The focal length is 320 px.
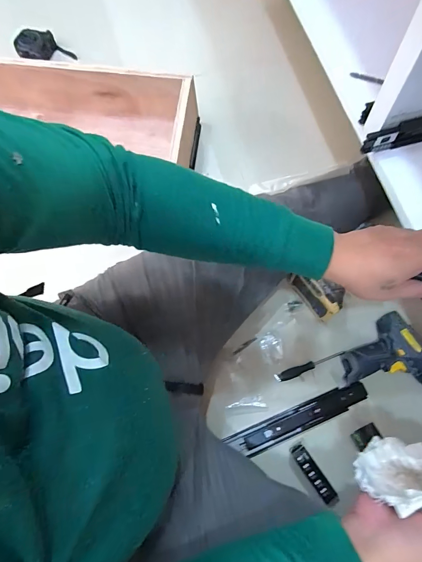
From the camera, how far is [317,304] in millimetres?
590

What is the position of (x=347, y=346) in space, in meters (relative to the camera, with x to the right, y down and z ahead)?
(0.274, 0.134, 0.592)

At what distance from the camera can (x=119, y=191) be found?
0.302 meters

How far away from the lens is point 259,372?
596mm

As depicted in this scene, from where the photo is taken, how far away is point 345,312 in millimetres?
613

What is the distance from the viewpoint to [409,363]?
21.10 inches

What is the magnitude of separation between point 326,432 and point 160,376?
1.120ft

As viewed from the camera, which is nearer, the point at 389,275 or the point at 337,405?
the point at 389,275

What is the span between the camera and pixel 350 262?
323 millimetres

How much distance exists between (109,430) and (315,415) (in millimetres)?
394

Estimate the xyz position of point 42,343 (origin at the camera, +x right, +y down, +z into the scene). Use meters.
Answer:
(-0.140, 0.056, 0.286)

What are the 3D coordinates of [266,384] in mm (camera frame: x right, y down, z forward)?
(110, 202, 584)

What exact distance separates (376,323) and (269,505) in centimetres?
39.0

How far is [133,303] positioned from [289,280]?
31.0cm

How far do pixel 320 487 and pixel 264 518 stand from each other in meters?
0.162

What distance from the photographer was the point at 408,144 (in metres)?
0.491

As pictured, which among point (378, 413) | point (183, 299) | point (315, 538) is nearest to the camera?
point (315, 538)

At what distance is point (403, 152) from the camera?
0.492 meters

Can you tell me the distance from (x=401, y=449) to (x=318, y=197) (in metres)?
0.438

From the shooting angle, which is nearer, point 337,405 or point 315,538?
point 315,538

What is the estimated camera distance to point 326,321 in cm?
61.5

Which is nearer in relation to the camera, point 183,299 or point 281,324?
point 183,299

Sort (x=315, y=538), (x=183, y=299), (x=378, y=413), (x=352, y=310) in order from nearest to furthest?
(x=315, y=538)
(x=183, y=299)
(x=378, y=413)
(x=352, y=310)
